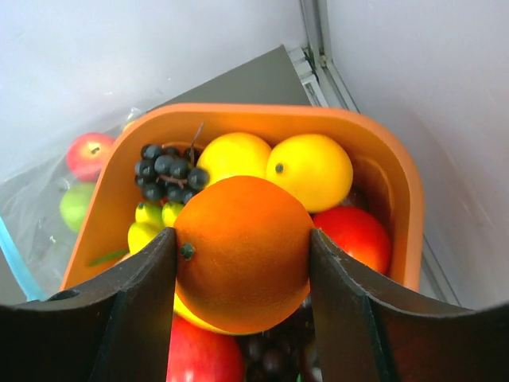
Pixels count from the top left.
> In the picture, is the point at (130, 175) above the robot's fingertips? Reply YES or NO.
YES.
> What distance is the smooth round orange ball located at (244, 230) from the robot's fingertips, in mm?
~27mm.
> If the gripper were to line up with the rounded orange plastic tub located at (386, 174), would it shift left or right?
Right.
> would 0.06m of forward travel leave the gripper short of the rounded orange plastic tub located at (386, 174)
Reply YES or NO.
YES.
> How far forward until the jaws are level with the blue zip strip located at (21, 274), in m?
~0.070m.
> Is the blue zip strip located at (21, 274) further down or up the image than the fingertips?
Down.
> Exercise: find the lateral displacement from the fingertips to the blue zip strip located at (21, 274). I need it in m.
0.252m left.
